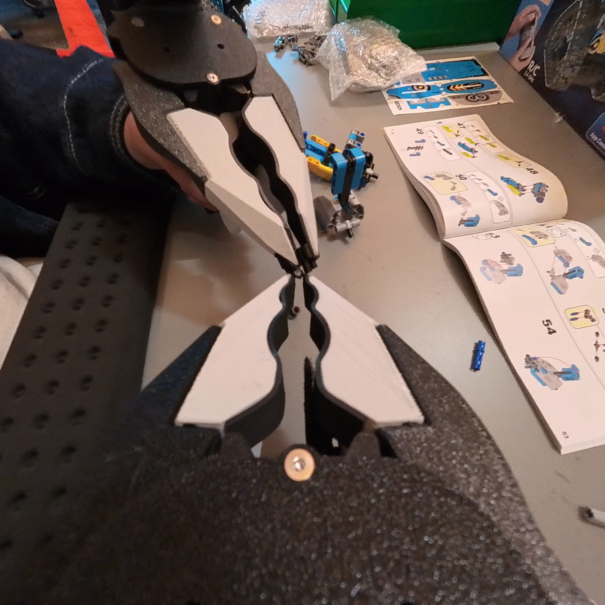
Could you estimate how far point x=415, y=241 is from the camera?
251 mm
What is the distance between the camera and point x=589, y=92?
294 mm
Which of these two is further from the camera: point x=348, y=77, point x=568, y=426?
Point x=348, y=77
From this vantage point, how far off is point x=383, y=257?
244 mm
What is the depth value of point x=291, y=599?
37 mm
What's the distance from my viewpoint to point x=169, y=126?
130 mm
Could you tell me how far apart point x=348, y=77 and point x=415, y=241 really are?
251 mm
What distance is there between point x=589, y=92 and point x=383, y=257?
328 mm
